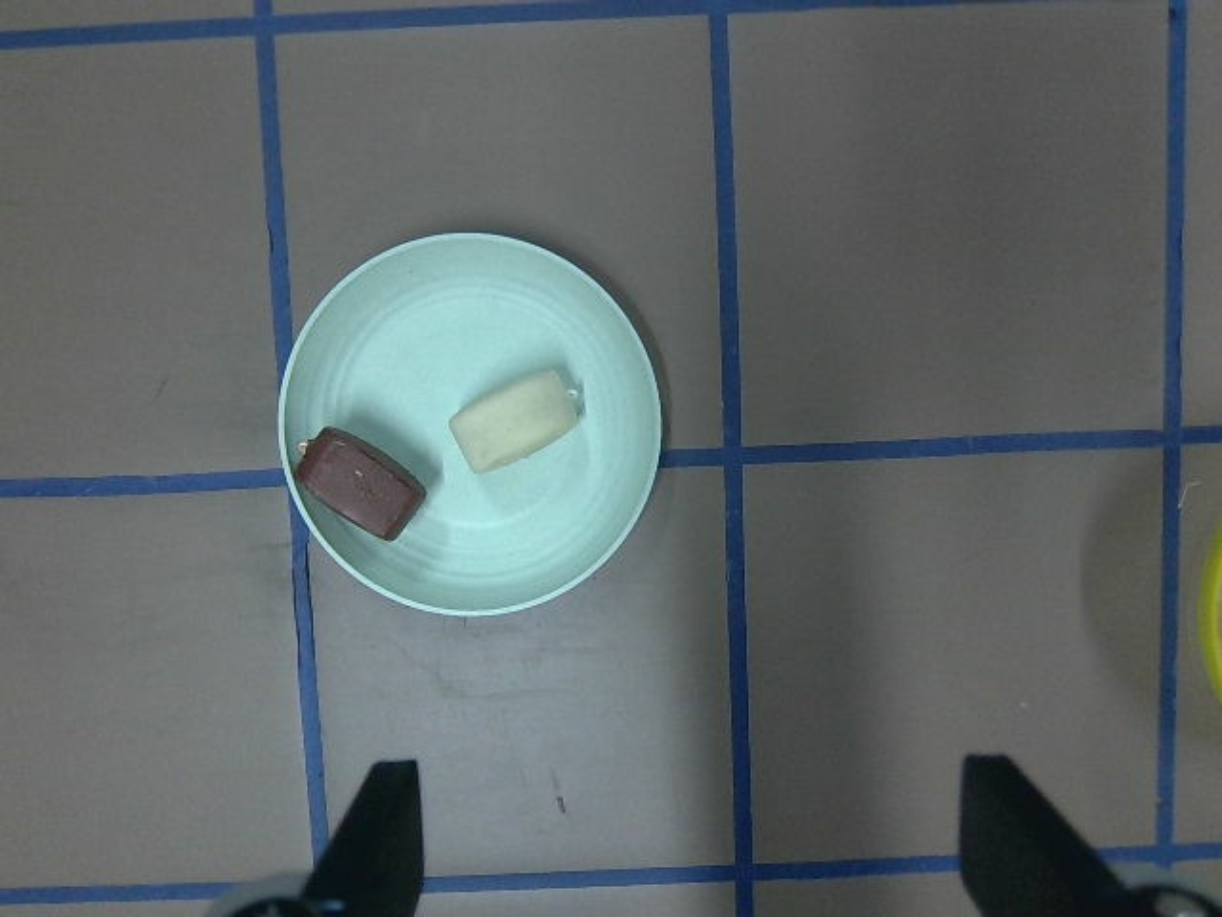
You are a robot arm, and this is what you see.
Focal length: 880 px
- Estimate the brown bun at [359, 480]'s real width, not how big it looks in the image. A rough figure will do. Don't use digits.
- Four centimetres
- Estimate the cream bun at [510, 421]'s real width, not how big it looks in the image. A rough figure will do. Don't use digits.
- Four centimetres
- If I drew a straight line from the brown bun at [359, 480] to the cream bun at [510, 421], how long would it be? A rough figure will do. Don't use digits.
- Eight centimetres
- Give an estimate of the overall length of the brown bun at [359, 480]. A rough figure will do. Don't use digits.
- Six centimetres
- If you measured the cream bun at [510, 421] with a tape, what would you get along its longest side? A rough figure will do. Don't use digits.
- Seven centimetres
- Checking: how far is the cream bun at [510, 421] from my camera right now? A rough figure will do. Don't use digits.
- Forty-five centimetres
